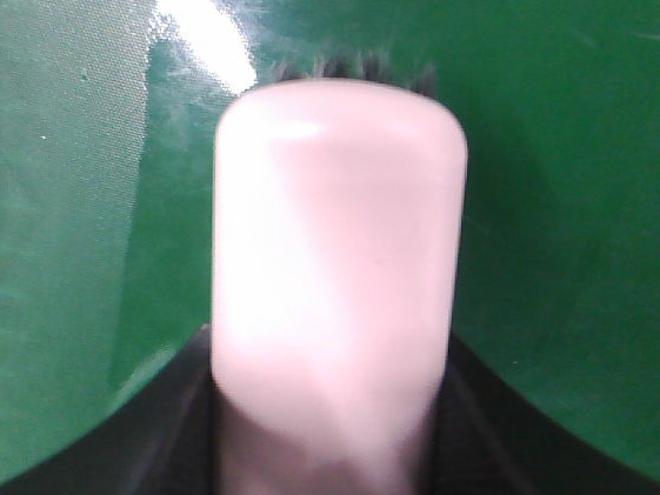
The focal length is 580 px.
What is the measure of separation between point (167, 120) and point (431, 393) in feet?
0.514

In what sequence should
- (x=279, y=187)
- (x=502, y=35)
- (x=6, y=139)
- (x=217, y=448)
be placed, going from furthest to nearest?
1. (x=6, y=139)
2. (x=502, y=35)
3. (x=279, y=187)
4. (x=217, y=448)

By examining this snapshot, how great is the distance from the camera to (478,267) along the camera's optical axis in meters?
0.225

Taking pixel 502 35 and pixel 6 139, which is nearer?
pixel 502 35

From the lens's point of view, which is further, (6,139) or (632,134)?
(6,139)

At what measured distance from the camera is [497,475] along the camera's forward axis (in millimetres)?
85

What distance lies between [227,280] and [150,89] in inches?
5.46

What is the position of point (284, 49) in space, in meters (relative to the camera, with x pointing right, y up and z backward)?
(-0.016, 0.071, -0.206)

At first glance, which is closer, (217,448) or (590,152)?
(217,448)

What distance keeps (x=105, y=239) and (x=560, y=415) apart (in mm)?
196

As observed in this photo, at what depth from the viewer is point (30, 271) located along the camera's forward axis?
0.243 meters

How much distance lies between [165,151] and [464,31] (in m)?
0.118

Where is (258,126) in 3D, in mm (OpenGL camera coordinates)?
(-11, 19, -92)

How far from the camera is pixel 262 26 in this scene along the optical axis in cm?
20.5

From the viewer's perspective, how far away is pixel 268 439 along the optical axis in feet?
0.251

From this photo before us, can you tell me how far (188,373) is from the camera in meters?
0.103

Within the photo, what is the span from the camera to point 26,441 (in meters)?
0.272

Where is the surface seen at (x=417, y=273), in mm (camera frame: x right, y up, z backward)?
(15, -4, -98)

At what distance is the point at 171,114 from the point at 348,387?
158mm

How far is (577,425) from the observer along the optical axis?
0.241 meters

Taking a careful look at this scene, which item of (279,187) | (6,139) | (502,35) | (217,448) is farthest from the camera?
(6,139)

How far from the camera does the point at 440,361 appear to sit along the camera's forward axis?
0.107 meters

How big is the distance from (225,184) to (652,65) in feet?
0.551
